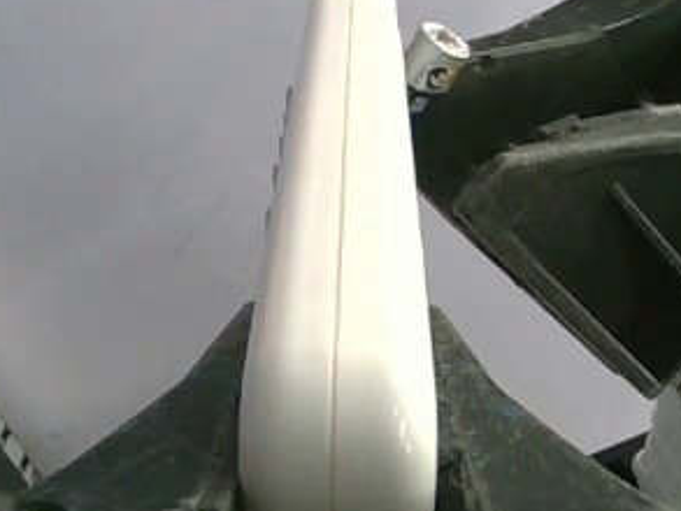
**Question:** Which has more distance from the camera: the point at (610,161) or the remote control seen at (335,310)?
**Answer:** the point at (610,161)

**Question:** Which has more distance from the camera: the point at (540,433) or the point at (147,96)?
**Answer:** the point at (147,96)

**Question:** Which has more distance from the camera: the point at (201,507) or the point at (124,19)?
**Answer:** the point at (124,19)

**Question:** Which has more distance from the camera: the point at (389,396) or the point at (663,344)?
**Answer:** the point at (663,344)

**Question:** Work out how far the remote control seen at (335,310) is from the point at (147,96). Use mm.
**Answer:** 692 millimeters

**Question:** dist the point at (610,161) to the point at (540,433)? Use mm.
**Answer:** 91 millimeters

